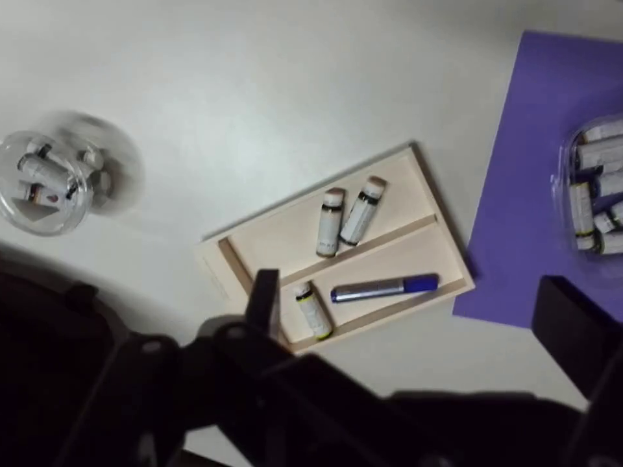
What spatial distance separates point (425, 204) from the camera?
1.773 ft

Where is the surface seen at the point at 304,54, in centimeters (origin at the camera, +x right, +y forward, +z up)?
(-0.8, 50.9, 19.1)

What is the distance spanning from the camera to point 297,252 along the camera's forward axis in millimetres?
582

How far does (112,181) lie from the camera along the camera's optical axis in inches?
23.27

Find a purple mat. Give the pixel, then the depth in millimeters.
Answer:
[500, 260], 552 millimeters

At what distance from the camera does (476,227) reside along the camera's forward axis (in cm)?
54.4

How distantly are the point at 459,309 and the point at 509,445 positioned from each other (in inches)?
20.48

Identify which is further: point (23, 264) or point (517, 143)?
point (23, 264)

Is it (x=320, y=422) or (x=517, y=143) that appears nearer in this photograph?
(x=320, y=422)

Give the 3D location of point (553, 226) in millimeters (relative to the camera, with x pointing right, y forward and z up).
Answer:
(272, 530, 8)

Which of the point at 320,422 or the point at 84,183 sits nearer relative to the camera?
the point at 320,422

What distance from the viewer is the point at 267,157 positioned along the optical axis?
0.553 meters

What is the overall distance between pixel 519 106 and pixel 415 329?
11.36 inches

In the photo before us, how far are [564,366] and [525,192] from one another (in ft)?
1.393

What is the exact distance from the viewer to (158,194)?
0.589 m

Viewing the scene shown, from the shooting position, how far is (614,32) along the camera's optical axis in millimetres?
462

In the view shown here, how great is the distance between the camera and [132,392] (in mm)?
93

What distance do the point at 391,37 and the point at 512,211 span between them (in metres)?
0.232
